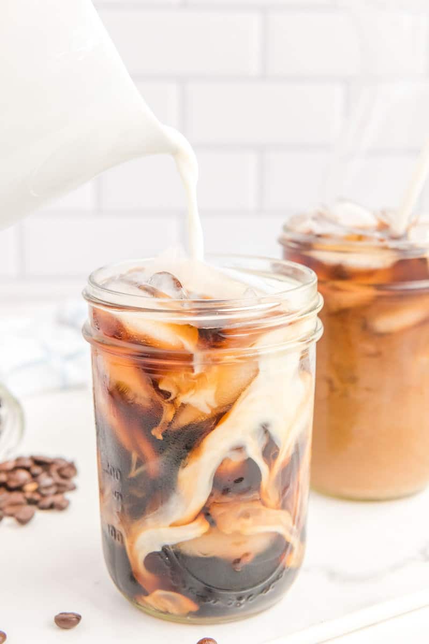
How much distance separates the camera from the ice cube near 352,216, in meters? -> about 0.524 m
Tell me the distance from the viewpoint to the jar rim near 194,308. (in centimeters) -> about 41.5 cm
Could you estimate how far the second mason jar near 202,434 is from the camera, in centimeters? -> about 42.0 cm
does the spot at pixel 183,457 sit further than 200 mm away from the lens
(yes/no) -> yes
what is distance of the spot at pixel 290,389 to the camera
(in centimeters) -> about 43.6 cm
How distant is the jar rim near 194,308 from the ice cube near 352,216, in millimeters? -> about 136 mm
